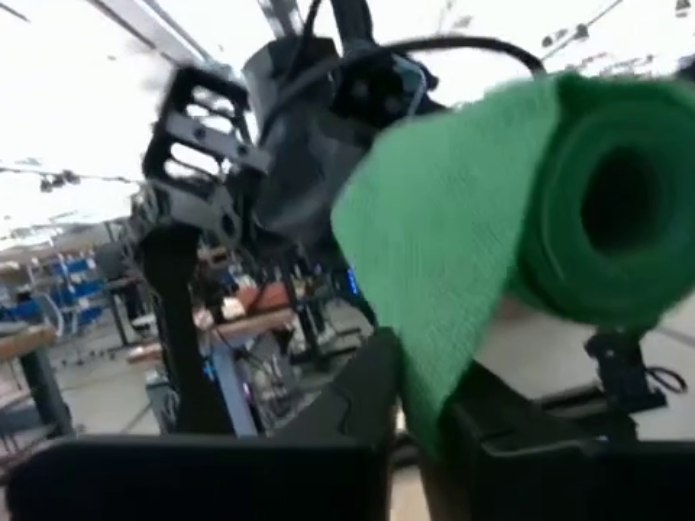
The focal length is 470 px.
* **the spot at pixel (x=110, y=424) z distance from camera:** 323 cm.
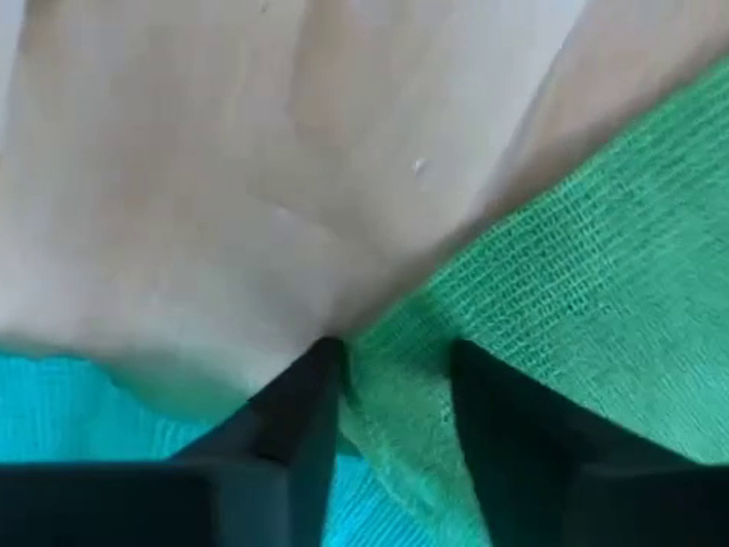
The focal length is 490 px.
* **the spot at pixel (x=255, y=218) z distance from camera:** 10 cm.
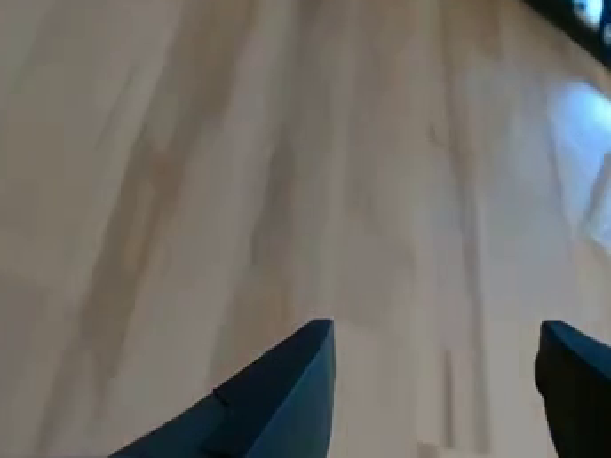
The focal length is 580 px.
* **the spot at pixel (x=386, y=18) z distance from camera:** 35 cm.
